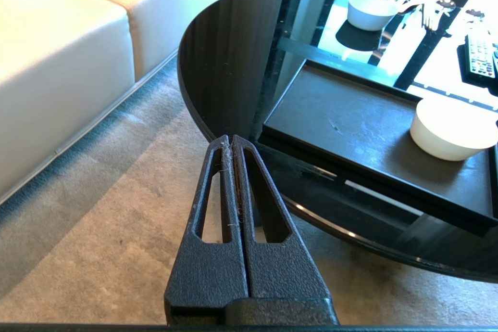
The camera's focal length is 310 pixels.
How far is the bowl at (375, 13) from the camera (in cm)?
75.1
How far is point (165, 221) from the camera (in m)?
0.917
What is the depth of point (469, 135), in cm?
47.6
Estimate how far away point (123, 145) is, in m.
1.123
